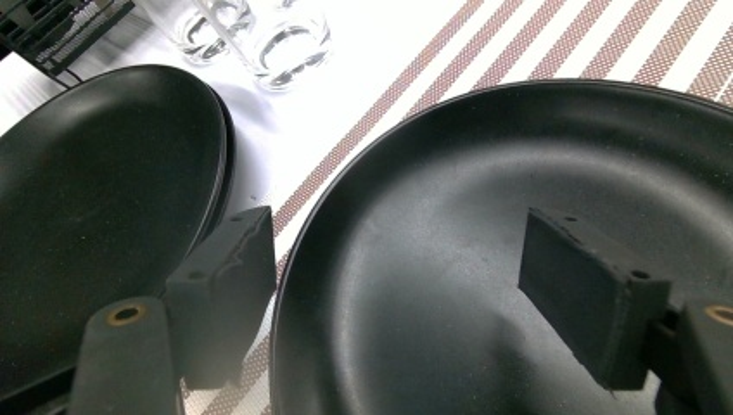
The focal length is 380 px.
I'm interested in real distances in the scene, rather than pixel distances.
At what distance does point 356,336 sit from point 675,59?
0.207 metres

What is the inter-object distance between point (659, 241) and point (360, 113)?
16.1cm

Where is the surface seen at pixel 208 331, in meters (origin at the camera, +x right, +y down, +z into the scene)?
(-0.029, 0.023, 0.069)

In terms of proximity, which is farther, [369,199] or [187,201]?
[187,201]

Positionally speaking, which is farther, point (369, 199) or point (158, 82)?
point (158, 82)

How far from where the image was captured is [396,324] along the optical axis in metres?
0.159

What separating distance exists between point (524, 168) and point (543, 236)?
8.9 centimetres

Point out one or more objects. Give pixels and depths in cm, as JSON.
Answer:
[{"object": "black plate", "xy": [458, 253], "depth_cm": 16.6}]

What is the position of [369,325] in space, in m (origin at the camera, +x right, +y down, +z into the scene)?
(0.002, 0.051, 0.160)

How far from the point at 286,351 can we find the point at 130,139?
189mm

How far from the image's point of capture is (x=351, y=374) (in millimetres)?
151

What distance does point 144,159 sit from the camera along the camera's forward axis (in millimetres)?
236

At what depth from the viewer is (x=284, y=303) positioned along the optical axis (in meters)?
0.157

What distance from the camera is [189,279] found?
0.067 m

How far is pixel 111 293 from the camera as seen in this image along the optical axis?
0.194 m

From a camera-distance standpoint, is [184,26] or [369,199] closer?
[369,199]

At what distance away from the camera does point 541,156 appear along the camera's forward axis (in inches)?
6.77

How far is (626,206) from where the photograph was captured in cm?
15.3
